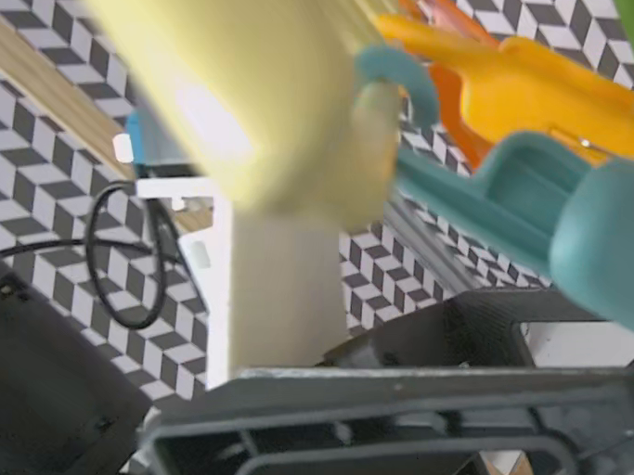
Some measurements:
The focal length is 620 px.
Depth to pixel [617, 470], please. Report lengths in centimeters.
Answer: 8 cm
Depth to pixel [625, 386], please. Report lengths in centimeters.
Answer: 8 cm
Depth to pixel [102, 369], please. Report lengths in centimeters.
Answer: 20 cm
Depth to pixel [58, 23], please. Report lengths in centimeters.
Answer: 74 cm
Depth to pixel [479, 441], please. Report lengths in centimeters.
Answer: 9 cm
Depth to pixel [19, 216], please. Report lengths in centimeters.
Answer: 71 cm
